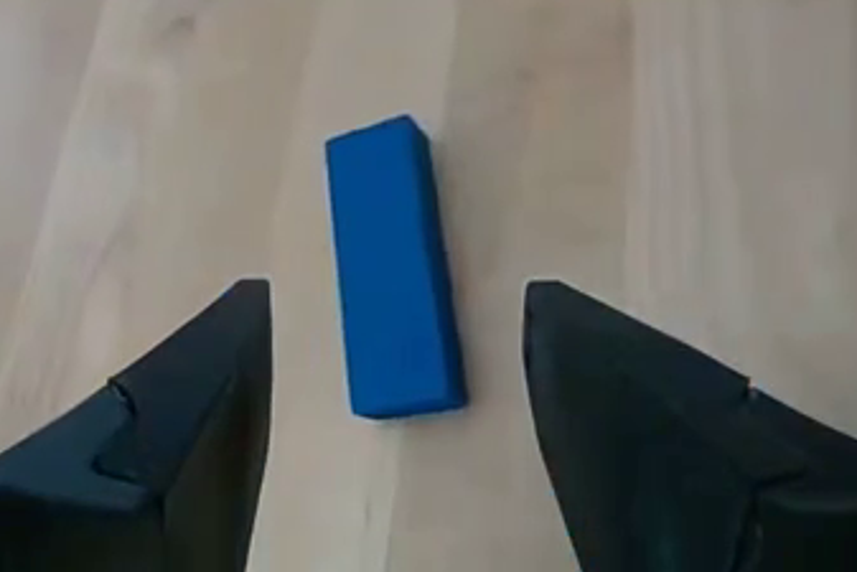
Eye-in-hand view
Operator: How far forward until the jaws are level with the blue bar? Reply in plain English.
Robot: Roughly 8.0 cm ahead of the tips.
